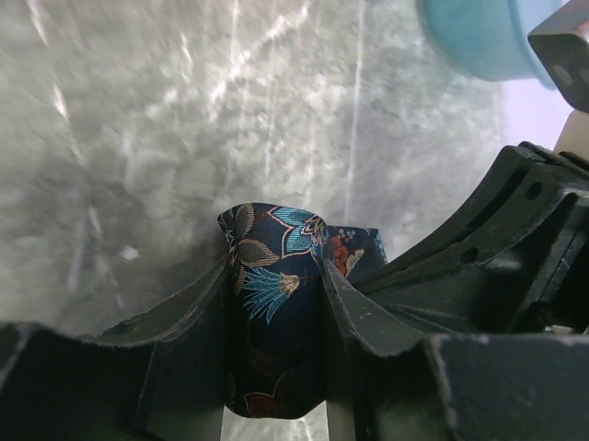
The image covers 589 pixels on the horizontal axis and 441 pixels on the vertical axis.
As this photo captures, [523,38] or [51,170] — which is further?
[523,38]

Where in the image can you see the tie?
(274, 304)

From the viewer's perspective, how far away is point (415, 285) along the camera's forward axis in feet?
0.52

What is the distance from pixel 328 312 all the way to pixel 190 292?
0.131ft

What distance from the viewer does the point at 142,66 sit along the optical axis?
138 millimetres

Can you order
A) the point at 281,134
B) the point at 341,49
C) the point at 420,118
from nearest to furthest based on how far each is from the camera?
the point at 281,134 < the point at 341,49 < the point at 420,118

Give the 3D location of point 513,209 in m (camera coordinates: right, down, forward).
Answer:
(0.084, -0.005, 0.136)

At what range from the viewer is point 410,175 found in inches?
12.20

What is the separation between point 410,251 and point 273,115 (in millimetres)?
99

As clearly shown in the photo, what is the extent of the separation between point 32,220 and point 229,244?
63 mm

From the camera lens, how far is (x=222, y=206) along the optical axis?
0.17 m

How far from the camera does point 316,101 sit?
21.5 centimetres

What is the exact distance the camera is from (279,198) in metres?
0.19

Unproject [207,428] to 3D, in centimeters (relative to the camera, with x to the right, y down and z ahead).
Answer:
(-2.2, 5.3, 9.3)

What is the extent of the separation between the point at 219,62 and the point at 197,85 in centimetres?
1.8

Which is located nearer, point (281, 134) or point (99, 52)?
point (99, 52)

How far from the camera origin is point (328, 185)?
0.23 metres

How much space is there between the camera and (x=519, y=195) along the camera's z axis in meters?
0.14
